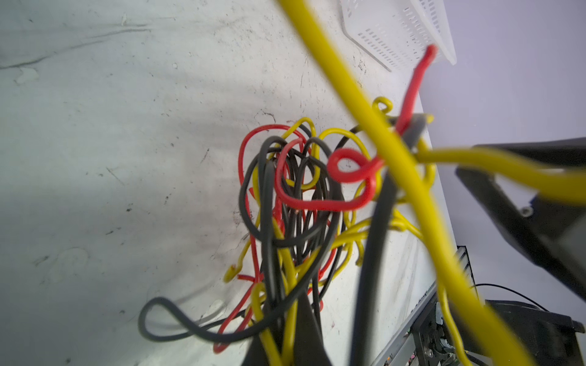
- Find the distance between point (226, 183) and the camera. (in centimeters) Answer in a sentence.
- In camera coordinates, point (226, 183) has a depth of 16.4 cm.
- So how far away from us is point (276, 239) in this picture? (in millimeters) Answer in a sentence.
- The z-distance from the camera to point (276, 239) is 80 mm.
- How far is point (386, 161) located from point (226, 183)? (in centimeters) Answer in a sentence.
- Point (226, 183) lies at a distance from point (386, 161) of about 13.4 cm.
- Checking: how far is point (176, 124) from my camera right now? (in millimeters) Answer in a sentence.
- The camera is separated from point (176, 124) by 148 mm.
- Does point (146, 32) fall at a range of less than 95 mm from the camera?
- No
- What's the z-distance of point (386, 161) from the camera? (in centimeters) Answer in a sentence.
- The camera is separated from point (386, 161) by 5.1 cm.
